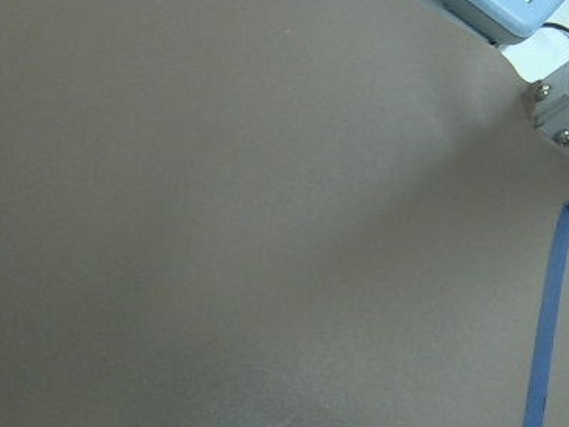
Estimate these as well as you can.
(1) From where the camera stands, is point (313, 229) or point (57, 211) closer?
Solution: point (57, 211)
